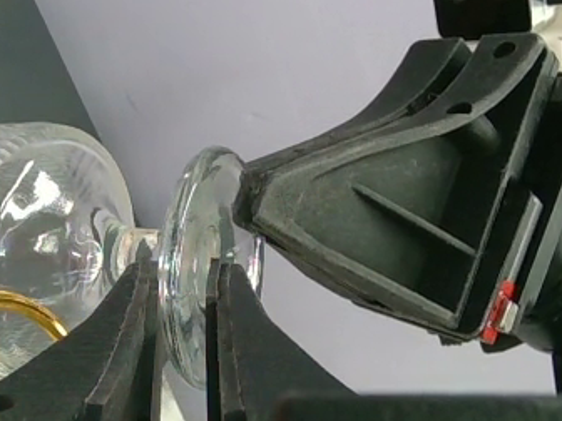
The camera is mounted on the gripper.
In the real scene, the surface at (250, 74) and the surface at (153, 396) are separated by 52.9 cm, point to point.
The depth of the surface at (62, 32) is 65.8 cm.
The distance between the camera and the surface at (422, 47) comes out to 24.8 cm.
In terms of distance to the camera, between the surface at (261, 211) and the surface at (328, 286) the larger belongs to the surface at (328, 286).
